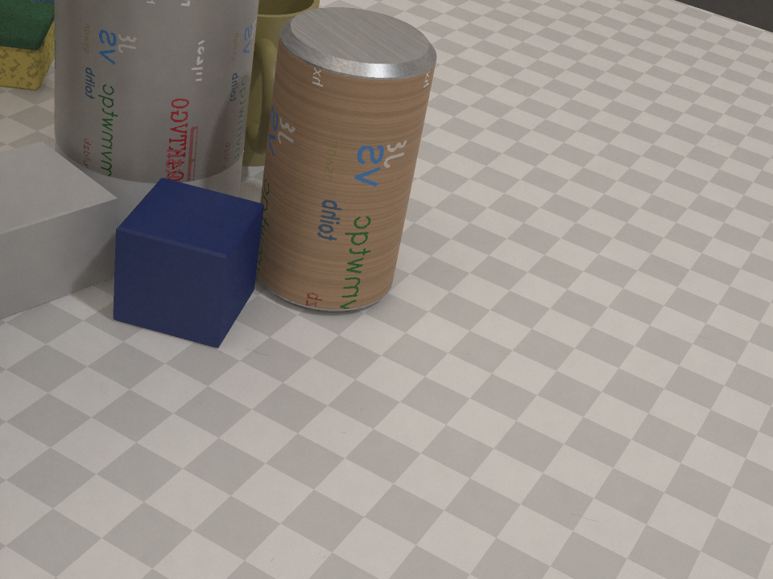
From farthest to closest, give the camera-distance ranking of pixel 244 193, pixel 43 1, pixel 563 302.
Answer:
pixel 43 1
pixel 244 193
pixel 563 302

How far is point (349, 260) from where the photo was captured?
1.646 ft

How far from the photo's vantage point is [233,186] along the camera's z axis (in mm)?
547

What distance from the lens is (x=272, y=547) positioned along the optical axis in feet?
1.315

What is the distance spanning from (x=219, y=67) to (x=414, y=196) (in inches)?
6.33

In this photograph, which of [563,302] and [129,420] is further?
[563,302]

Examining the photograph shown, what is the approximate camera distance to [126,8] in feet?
1.531

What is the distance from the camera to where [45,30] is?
0.651m

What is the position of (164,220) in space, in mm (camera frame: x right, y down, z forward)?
(-91, -28, 474)

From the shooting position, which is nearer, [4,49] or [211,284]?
[211,284]

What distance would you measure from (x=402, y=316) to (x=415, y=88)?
0.112 m

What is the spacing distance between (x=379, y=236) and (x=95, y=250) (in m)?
0.123

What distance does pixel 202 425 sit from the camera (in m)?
0.446

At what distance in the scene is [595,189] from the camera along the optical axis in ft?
2.177

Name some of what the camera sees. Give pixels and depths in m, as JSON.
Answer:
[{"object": "can", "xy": [341, 155], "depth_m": 0.471}]

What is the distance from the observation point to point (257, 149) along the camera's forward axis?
58.6 cm

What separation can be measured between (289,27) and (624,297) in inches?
8.57

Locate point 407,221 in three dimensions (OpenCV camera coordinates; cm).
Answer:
(1.1, -3.5, 60.0)
